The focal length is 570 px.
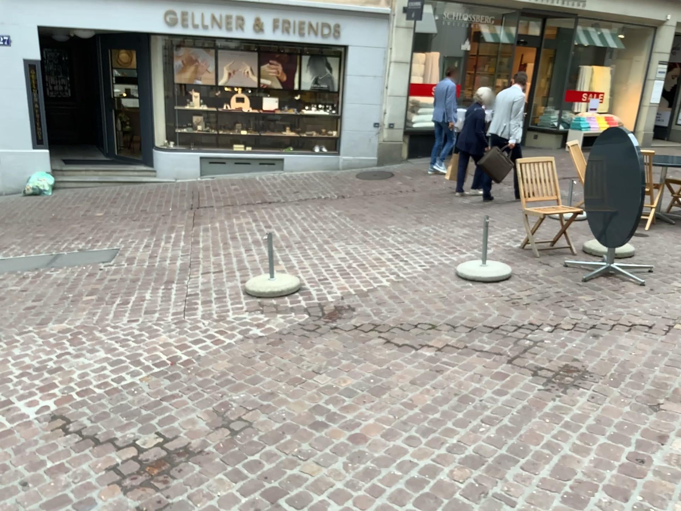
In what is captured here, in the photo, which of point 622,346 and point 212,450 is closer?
point 212,450

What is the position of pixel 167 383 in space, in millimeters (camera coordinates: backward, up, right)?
(-3215, -717, -941)

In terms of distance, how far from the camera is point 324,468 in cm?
239

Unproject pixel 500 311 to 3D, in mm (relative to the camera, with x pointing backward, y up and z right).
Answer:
(-4172, -406, 1206)

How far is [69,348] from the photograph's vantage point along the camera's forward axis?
373 centimetres

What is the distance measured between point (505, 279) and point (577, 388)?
1893mm

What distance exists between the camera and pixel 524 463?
241cm

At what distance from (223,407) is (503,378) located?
4.98 feet

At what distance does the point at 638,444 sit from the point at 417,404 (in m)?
1.00

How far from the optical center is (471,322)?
398 cm

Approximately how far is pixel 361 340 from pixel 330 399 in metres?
0.79

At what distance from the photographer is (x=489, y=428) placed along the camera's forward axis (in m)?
2.67

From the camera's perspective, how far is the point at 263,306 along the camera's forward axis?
4414 mm

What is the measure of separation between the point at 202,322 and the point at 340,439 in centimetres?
183

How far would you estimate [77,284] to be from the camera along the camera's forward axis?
4.99 m

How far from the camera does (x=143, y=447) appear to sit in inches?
103

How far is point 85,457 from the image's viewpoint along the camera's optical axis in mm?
2549

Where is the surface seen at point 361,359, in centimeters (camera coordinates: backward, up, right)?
(-345, -62, 16)

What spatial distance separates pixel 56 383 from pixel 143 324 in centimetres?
90
